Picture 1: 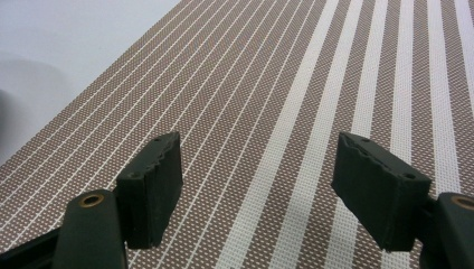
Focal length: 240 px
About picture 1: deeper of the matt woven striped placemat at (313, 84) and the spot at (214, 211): The matt woven striped placemat at (313, 84)
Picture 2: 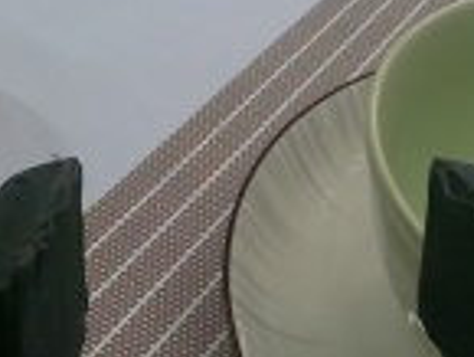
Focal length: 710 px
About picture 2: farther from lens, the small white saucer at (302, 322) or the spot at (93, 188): The spot at (93, 188)
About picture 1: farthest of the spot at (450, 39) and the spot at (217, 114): The spot at (450, 39)
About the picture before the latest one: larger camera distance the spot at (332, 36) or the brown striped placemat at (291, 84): The spot at (332, 36)
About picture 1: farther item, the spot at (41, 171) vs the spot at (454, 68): The spot at (454, 68)
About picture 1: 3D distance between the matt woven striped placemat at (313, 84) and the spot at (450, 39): 5.0 inches
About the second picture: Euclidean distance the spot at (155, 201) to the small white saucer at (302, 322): 2.8 inches
